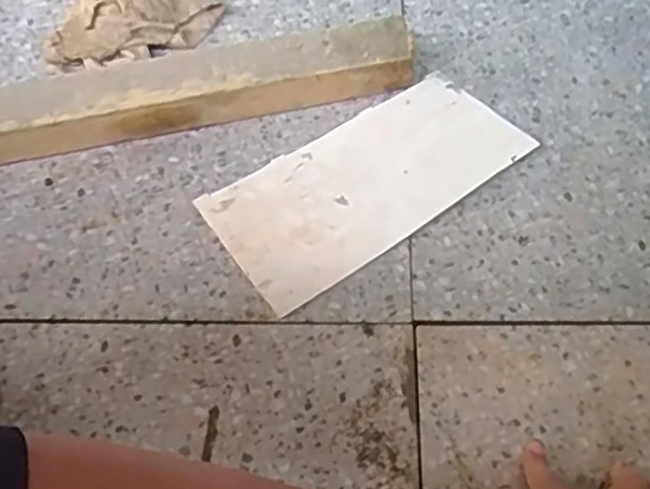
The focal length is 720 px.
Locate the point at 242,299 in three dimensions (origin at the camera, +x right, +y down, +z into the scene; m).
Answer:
(-0.061, 0.041, 0.539)

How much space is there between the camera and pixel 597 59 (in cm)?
67.7

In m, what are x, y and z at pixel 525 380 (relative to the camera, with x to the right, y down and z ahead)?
(0.138, 0.094, 0.492)

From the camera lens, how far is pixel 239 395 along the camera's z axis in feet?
1.624

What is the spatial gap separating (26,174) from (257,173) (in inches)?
7.68

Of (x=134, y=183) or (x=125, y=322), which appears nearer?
(x=125, y=322)

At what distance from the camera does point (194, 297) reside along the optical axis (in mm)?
543

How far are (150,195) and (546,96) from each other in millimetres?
358

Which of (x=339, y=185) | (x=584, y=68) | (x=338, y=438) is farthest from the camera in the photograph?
(x=584, y=68)

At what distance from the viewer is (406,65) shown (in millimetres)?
641

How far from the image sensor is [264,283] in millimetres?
542

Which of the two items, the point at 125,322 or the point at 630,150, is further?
the point at 630,150

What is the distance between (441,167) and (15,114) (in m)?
0.353

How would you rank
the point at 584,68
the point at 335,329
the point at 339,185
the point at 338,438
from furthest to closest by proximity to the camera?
the point at 584,68 > the point at 339,185 > the point at 335,329 > the point at 338,438

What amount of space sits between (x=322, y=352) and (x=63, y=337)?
0.618 ft

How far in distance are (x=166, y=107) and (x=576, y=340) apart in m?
0.378

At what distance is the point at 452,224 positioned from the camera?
56.9cm

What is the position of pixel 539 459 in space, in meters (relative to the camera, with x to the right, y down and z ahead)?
(0.134, 0.134, 0.445)

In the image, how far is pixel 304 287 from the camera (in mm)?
541

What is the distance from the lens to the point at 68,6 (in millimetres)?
726

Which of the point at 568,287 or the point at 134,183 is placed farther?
the point at 134,183

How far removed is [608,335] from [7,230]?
46.7 centimetres

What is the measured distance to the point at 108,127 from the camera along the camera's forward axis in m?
0.618
